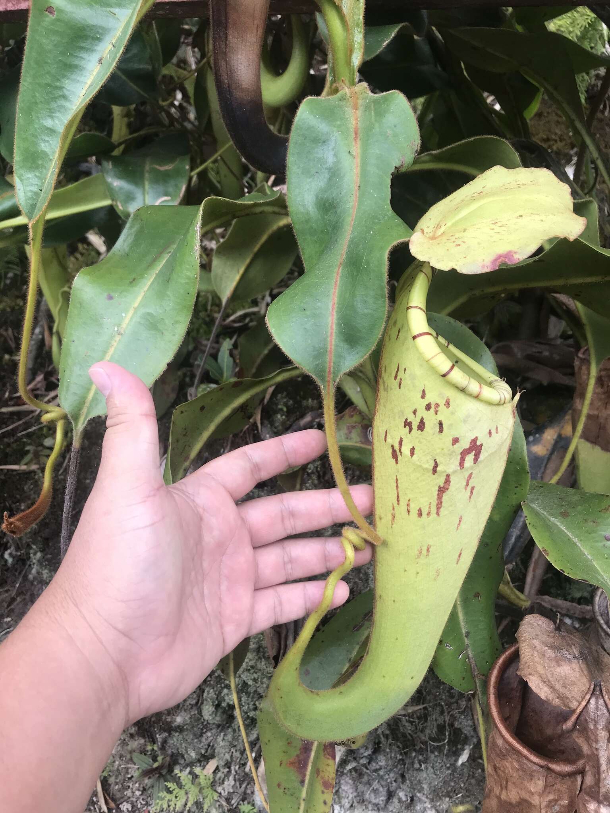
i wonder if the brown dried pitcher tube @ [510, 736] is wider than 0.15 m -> no
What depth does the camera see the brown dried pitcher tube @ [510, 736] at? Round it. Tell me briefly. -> It's roughly 0.42 m from the lens.
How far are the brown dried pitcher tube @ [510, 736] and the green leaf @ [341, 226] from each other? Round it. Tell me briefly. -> Roughly 0.34 m in a straight line.
